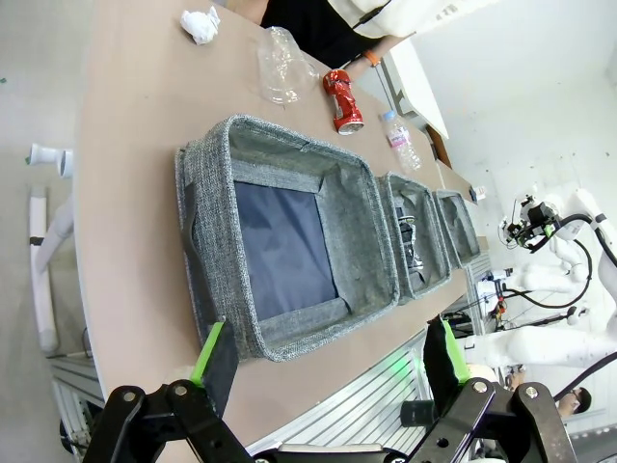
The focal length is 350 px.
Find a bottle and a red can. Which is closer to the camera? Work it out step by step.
Bottle: at (397, 132), depth ≈ 85.6 cm
Red can: at (337, 82), depth ≈ 63.3 cm
Compare the depths: 63.3 < 85.6
Closer: red can
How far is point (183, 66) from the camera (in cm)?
37.7
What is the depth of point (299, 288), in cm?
43.8
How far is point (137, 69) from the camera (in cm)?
32.0
